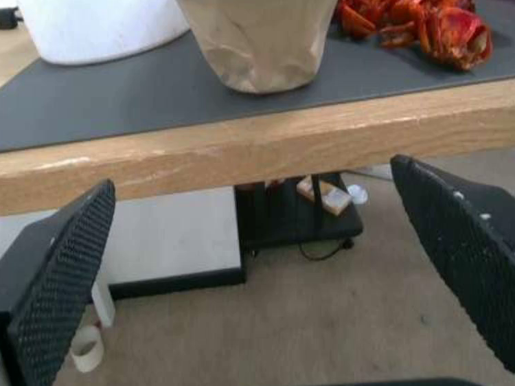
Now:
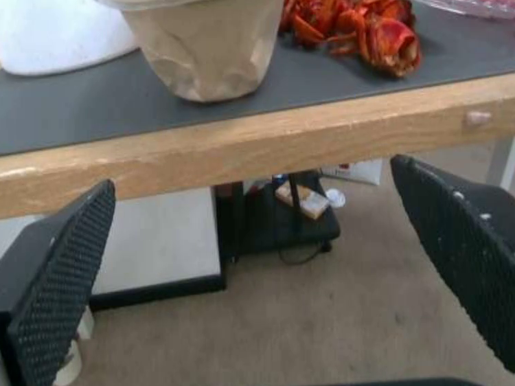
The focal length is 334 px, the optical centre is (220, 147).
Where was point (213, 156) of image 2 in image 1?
[273, 150]
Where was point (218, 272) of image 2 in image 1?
[238, 265]
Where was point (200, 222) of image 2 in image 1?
[221, 214]
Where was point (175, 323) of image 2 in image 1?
[195, 314]
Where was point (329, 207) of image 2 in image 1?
[351, 203]
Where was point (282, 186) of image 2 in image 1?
[303, 181]
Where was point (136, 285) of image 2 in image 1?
[157, 275]
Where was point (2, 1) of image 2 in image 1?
out of view
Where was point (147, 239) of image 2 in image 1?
[168, 230]
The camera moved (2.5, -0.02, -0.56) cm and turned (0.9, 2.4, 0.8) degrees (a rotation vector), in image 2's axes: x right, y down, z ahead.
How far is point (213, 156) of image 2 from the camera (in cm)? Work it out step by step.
Same point in image 1: (273, 150)
Lens distortion: small
With the camera's turn undone = (273, 150) rotated by (-0.9, -2.4, -0.8) degrees = (259, 155)
Shift in x = 259 - 213 = 46 px
Pixels from centre = 259 - 220 = 39 px
Depth = (focal length * move right - pixels from centre * move ahead) / shift = (334 * 2.5 - 39 * (-0.56)) / 46 = (835 - (-21.84)) / 46 = 856.84 / 46 = 18.6 cm
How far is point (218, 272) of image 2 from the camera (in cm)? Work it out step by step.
Same point in image 1: (238, 265)
Lens distortion: small, but non-square pixels can throw off triangulation
Estimated depth ≈ 110.0 cm
